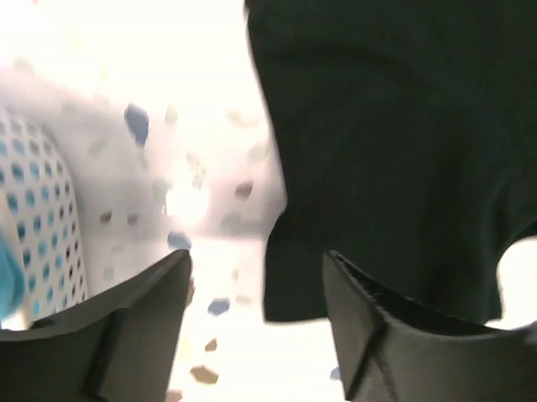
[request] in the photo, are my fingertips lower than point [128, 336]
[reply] No
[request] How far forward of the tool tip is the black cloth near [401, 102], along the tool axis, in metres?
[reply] 0.081 metres
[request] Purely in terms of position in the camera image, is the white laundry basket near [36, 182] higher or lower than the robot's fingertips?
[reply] Higher
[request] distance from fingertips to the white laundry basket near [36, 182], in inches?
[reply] 4.1 inches
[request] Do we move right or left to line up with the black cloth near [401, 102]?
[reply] Right
